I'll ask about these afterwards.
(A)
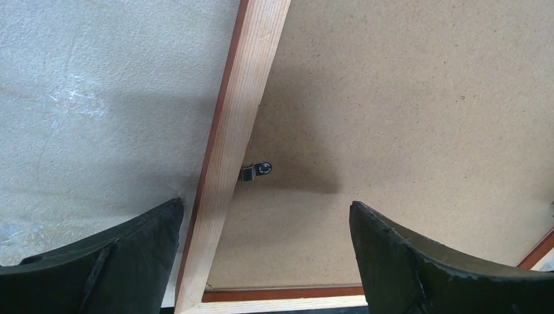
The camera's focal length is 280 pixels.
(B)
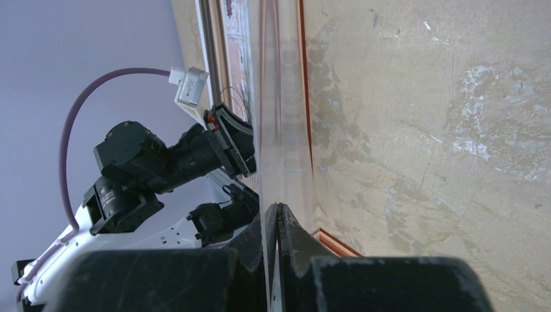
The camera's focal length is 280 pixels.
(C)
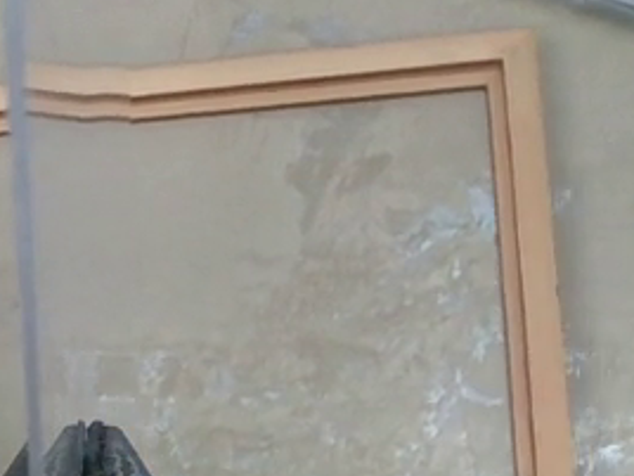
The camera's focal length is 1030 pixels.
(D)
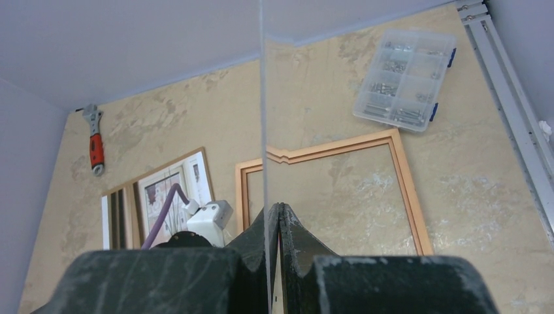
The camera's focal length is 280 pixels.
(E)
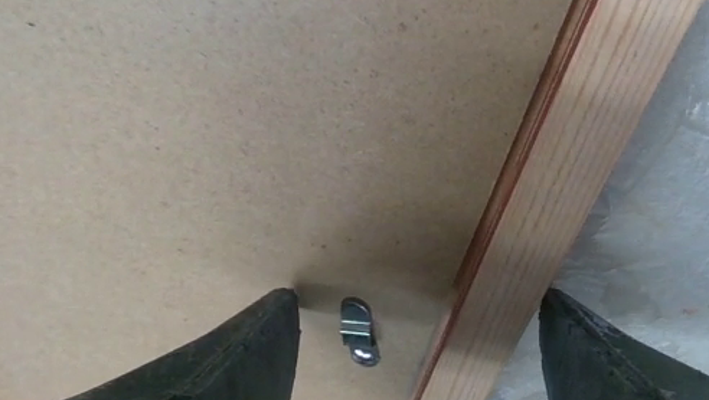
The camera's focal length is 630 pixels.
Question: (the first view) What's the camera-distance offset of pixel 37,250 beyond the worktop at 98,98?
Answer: 0.029 metres

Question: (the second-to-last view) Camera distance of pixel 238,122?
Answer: 0.666 metres

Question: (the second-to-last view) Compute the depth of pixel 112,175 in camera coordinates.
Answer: 0.736 metres

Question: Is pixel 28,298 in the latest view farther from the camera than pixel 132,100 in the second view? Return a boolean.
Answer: False

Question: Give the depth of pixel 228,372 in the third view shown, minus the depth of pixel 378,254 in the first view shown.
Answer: 0.377 metres

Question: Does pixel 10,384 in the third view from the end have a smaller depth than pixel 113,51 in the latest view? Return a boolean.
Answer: False

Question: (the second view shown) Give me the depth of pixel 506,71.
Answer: 0.201 metres

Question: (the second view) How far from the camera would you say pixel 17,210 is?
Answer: 0.666 metres

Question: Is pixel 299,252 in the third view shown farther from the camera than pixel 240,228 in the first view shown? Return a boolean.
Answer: True

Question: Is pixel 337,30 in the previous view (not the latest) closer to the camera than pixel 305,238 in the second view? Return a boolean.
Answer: False

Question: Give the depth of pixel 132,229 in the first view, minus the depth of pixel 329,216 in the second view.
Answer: -0.340 metres

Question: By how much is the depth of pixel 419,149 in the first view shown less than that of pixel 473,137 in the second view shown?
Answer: 0.062 metres

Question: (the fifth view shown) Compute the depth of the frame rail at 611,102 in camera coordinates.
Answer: 0.106 metres

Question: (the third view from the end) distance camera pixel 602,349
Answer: 0.470 metres

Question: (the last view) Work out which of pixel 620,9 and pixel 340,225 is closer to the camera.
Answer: Pixel 620,9

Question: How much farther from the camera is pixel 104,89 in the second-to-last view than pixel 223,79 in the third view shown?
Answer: 0.300 metres

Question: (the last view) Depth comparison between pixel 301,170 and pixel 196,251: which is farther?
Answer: Pixel 196,251

